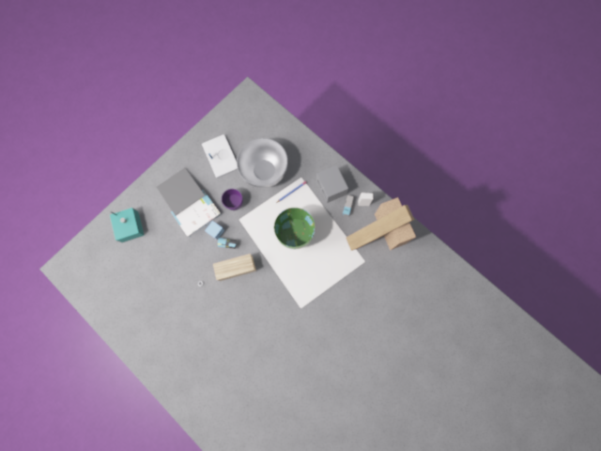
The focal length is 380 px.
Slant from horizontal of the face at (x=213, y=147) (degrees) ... 1
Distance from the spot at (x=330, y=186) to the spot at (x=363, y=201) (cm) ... 10.5
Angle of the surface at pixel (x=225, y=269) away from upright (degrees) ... 90
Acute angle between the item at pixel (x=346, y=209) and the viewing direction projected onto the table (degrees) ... 20
